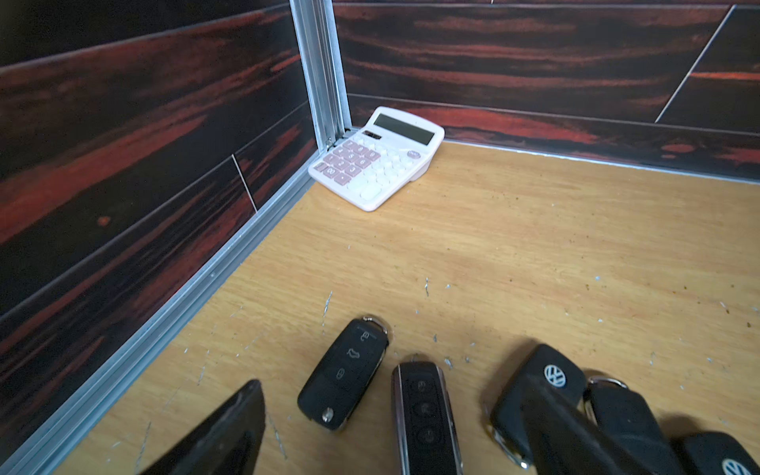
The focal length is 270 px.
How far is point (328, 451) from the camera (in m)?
0.157
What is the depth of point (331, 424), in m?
0.154
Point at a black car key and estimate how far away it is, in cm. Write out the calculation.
Pixel: (333, 390)
Opposite edges: (323, 357), (367, 385)
Apparent size = √((367 - 323)² + (385 - 357)²) = 52 px
Actual size ≈ 3.4 cm
Distance from the camera = focal length × actual size / apparent size = 270 × 3.4 / 52 = 17.7 cm
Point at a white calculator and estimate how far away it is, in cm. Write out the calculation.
Pixel: (384, 157)
Opposite edges: (338, 195), (425, 119)
Apparent size = √((425 - 338)² + (195 - 119)²) = 116 px
Actual size ≈ 14.6 cm
Distance from the camera = focal length × actual size / apparent size = 270 × 14.6 / 116 = 34.0 cm
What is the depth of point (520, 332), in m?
0.203
